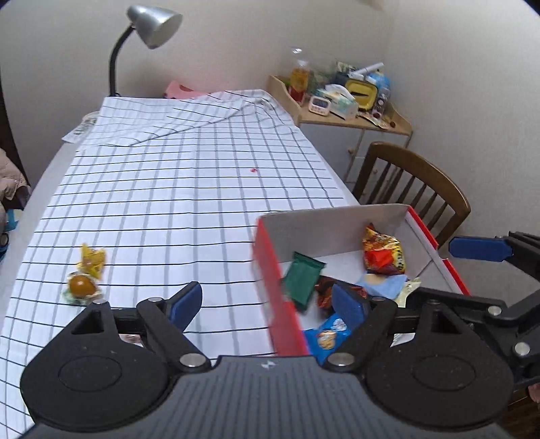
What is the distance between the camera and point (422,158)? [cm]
76.1 cm.

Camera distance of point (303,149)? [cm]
69.5 cm.

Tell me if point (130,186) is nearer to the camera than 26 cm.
No.

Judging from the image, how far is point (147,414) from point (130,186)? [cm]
53.7 cm.

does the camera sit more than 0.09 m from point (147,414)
No.

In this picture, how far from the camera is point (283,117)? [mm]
816 mm.

